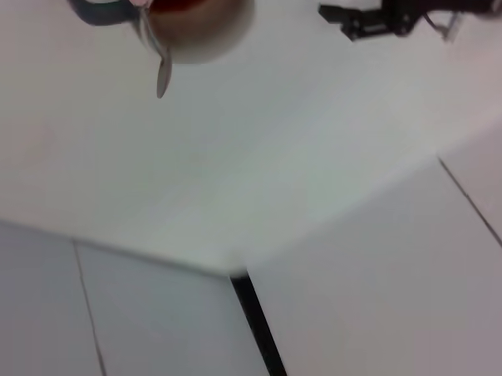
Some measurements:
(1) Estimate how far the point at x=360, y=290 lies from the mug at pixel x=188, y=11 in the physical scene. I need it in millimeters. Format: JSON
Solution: {"answer_mm": 627}
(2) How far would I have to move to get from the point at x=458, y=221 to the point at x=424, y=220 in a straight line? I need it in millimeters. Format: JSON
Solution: {"answer_mm": 53}
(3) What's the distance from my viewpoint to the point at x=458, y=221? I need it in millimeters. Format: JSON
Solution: {"answer_mm": 822}
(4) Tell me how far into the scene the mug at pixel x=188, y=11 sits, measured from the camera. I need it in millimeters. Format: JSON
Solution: {"answer_mm": 378}
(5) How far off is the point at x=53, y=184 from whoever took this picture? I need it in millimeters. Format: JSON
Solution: {"answer_mm": 540}
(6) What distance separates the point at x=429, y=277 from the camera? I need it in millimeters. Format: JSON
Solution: {"answer_mm": 815}
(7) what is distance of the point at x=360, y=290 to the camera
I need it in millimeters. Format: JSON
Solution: {"answer_mm": 870}
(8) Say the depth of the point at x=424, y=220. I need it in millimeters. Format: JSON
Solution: {"answer_mm": 851}
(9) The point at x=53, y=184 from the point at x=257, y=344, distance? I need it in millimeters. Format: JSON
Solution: {"answer_mm": 543}
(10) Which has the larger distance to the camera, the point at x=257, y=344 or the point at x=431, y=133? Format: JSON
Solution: {"answer": "point at x=257, y=344"}
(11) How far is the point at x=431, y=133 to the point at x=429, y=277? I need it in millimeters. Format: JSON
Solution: {"answer_mm": 237}
